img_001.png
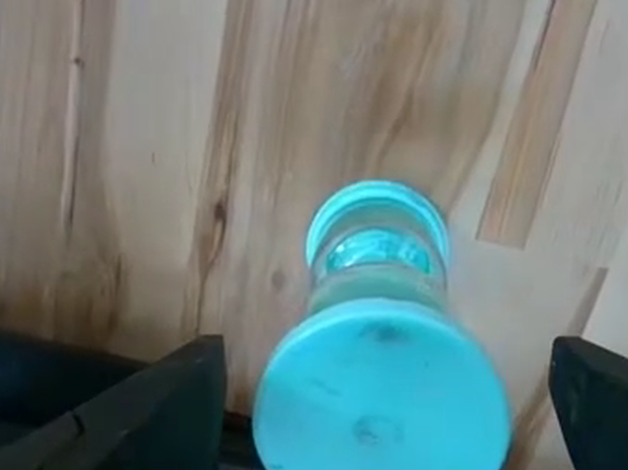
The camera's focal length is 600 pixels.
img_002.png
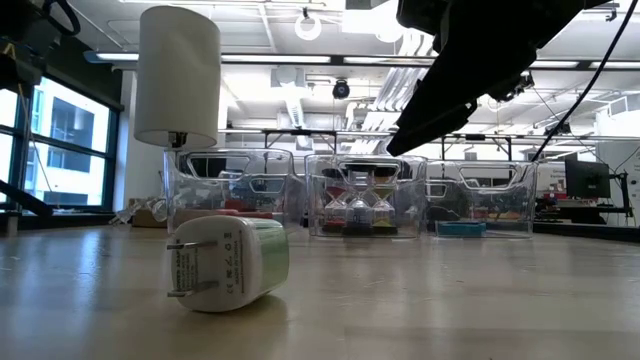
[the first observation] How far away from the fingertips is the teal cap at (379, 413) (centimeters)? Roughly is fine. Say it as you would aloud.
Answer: one centimetre
